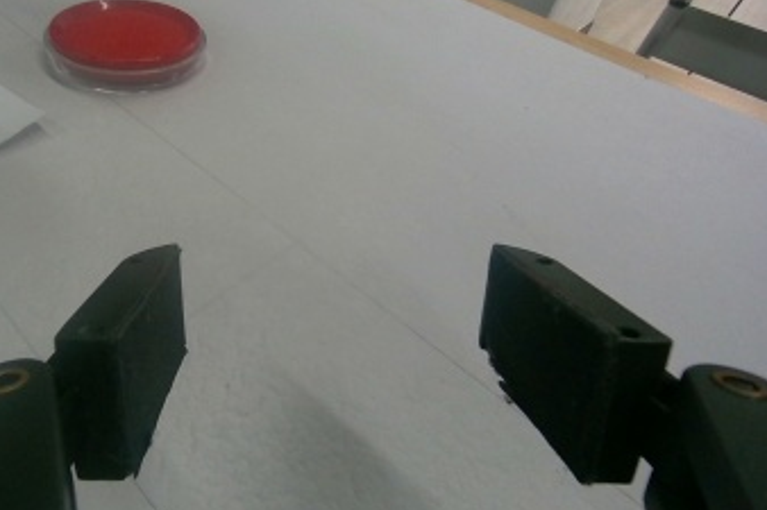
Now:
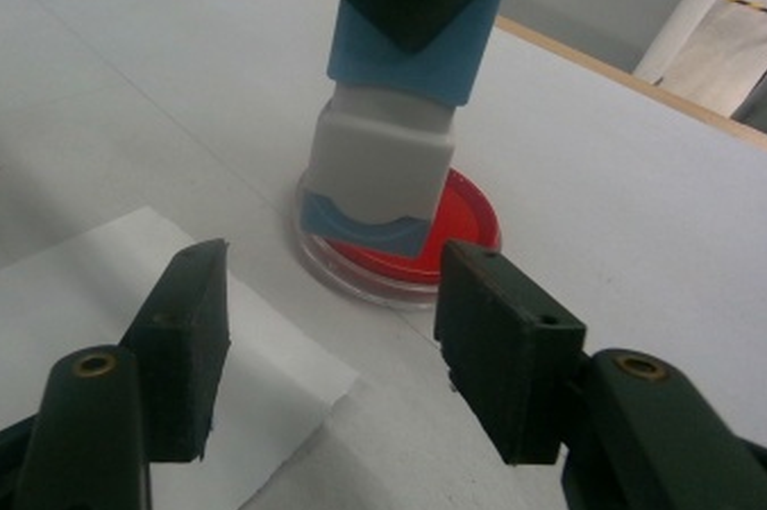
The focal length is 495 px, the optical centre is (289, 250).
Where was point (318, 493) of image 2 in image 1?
[2, 174]
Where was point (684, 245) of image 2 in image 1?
[380, 65]
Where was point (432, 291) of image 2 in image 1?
[128, 75]
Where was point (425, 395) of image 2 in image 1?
[107, 134]
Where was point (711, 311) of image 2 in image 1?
[374, 99]
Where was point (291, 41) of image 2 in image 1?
out of view
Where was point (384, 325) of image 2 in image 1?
[96, 102]
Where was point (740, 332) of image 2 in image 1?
[389, 109]
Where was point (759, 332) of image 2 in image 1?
[404, 109]
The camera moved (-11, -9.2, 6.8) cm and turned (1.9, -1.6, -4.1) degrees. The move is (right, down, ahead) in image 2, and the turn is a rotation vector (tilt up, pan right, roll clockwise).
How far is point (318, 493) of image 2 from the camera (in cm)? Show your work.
In image 1: (2, 174)
Lens distortion: small
Without the rotation = (2, 174) rotated by (-1.9, 1.6, 4.1) degrees = (27, 172)
Shift in y = 172 - 493 = -321 px
Pixels from centre = 172 - 250 = -78 px
Depth = (focal length × move down - pixels from centre × move ahead) / shift = (495 × (-9.2) - (-78) × 6.8) / (-321) = (-4554 - (-530.4)) / (-321) = -4023.6 / (-321) = 12.5 cm
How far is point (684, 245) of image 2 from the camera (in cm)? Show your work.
In image 1: (380, 65)
Lens distortion: small
Without the rotation = (380, 65) rotated by (-1.9, 1.6, 4.1) degrees = (406, 90)
Shift in x = 406 - 684 = -278 px
Pixels from centre = 406 - 289 = 117 px
Depth = (focal length × move right - pixels from centre × move ahead) / shift = (495 × (-11) - 117 × 6.8) / (-278) = (-5445 - 795.6) / (-278) = -6240.6 / (-278) = 22.4 cm
